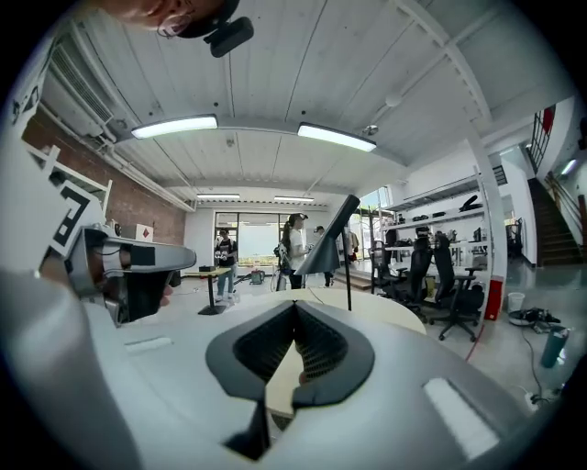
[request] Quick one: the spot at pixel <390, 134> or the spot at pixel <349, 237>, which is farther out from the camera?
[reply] The spot at pixel <349, 237>
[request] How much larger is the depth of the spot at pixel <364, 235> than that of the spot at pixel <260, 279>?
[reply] 1.28 m
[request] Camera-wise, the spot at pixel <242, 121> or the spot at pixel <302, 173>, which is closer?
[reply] The spot at pixel <242, 121>
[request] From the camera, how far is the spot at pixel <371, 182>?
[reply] 2.74 m
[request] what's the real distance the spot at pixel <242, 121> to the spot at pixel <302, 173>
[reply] 1.55 m
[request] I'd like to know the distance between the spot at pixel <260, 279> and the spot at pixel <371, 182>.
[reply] 3.42 m
